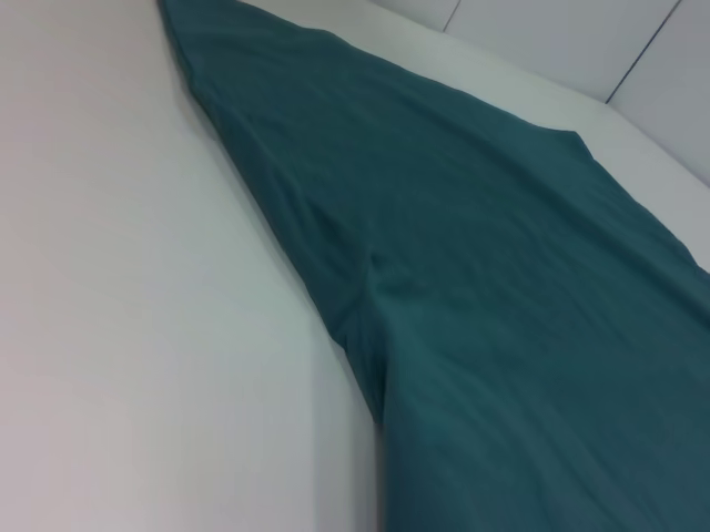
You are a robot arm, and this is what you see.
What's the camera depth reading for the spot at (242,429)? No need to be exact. Around 23 centimeters
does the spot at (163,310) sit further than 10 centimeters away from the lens Yes
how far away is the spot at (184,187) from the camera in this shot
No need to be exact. Around 34 centimeters
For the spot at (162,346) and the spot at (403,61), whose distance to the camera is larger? The spot at (403,61)
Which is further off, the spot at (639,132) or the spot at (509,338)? The spot at (639,132)
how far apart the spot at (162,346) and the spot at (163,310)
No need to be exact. Around 2 centimeters
